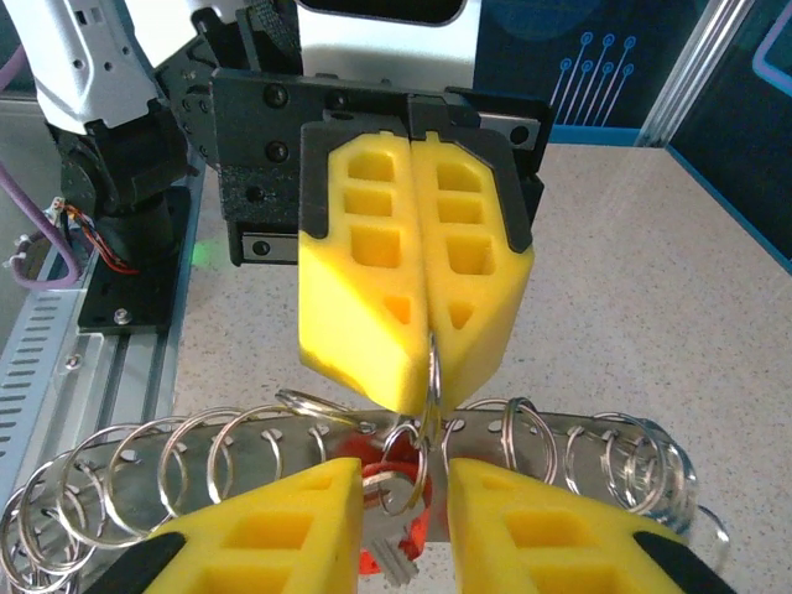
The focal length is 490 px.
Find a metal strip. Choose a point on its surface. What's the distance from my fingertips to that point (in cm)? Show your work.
Where the fingertips would meet: pixel (405, 481), depth ≈ 9.3 cm
Metal strip: pixel (699, 58), depth ≈ 74.7 cm
Forward = object depth - fingertip depth = 74.7 - 9.3 = 65.4 cm
Right of the fingertips ≈ 46.9 cm
Down from the fingertips ≈ -41.4 cm
Straight-line distance = sqrt(forward^2 + right^2 + down^2) = sqrt(65.4^2 + 46.9^2 + (-41.4)^2) = 90.5 cm
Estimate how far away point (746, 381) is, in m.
0.466
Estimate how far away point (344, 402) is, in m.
0.391
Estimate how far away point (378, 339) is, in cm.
9.0
